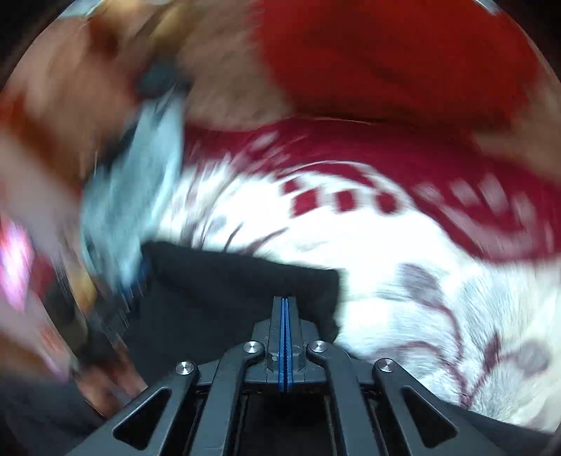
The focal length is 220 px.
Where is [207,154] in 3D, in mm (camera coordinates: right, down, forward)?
(-137, -174, 356)

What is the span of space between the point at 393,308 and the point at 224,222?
0.516 ft

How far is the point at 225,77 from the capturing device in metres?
0.413

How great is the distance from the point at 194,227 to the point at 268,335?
0.552ft

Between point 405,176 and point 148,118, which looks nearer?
point 405,176

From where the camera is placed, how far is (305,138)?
0.220 meters

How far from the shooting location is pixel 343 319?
107 millimetres

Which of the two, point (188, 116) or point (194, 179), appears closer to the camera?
point (194, 179)

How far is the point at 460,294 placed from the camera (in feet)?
0.266

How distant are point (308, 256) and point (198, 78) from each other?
72.3 cm

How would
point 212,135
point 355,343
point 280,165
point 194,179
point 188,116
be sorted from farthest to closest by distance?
point 188,116 → point 212,135 → point 194,179 → point 280,165 → point 355,343

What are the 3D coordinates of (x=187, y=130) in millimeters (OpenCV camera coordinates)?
(-226, -281, 425)

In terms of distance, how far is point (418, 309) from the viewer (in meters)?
0.090

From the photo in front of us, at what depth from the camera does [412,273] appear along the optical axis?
0.101 metres

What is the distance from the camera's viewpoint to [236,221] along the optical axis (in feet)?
0.611

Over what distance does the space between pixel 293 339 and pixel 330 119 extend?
0.256 metres

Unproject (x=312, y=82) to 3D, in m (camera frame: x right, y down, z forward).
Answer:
(0.037, -0.202, 0.204)

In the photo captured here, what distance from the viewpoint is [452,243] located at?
0.096m

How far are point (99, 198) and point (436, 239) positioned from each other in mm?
541

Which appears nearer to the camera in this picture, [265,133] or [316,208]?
[316,208]

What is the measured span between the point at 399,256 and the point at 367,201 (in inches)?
1.88

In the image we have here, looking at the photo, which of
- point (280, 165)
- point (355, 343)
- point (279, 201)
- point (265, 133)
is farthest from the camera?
point (265, 133)

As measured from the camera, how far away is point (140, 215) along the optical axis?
1.150 feet
